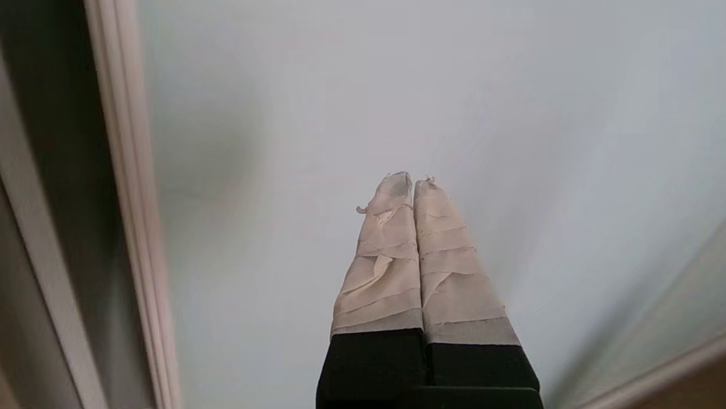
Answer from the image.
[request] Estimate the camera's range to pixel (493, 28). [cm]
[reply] roughly 29.2 centimetres
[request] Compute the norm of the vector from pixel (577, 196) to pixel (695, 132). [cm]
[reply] roughly 16.1 centimetres
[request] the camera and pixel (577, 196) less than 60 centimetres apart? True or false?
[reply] true
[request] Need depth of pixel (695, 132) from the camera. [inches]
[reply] roughly 18.0 inches
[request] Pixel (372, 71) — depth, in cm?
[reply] roughly 27.6 centimetres
